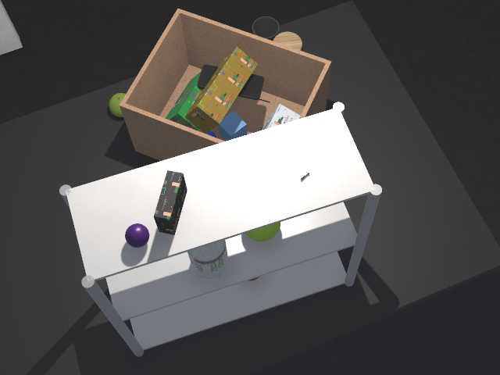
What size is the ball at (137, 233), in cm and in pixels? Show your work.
Physical span ≈ 3.8 cm
Edge pixels: (137, 223), (137, 247)
Span in pixels = 247 - 223 = 24 px
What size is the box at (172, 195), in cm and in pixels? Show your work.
Physical span ≈ 10.3 cm
Edge pixels: (162, 232), (179, 173)
Span in pixels = sqrt((179 - 162)^2 + (232 - 173)^2) = 61 px
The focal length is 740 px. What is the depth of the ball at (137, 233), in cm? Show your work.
Distance from the camera = focal length * physical span / span in pixels = 740 * 3.8 / 24 = 117.2 cm
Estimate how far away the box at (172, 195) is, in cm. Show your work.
Distance from the camera = focal length * physical span / span in pixels = 740 * 10.3 / 61 = 125.0 cm
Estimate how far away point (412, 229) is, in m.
1.77
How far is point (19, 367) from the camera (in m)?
1.65
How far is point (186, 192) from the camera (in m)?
1.26
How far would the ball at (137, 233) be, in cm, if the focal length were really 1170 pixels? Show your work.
Distance from the camera = focal length * physical span / span in pixels = 1170 * 3.8 / 24 = 185.2 cm
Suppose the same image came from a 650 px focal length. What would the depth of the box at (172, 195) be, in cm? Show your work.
Distance from the camera = focal length * physical span / span in pixels = 650 * 10.3 / 61 = 109.8 cm
